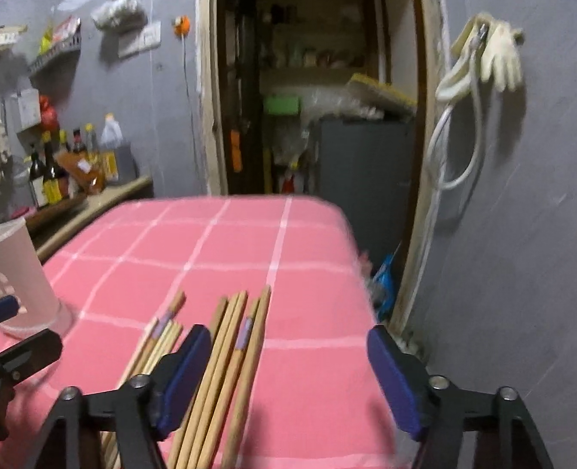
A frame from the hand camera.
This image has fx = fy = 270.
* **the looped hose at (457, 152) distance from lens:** 27.1 inches.
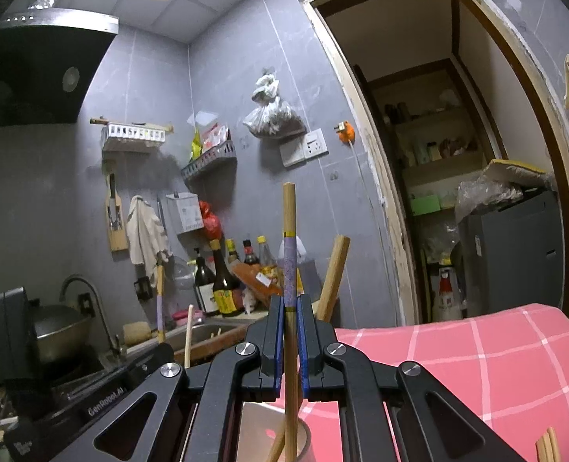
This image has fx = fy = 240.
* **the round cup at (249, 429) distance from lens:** 5.3 inches.
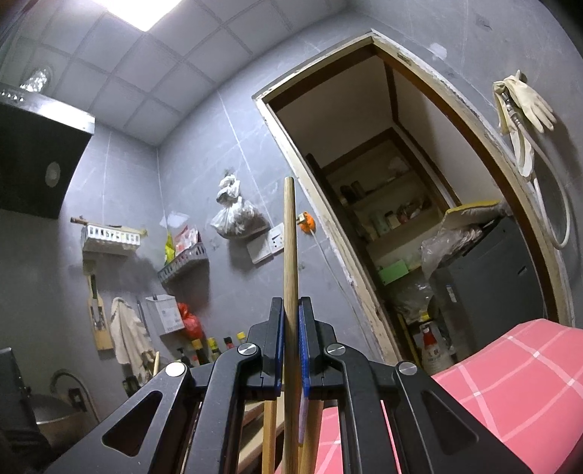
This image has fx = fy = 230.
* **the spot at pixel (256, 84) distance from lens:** 41.1 inches.
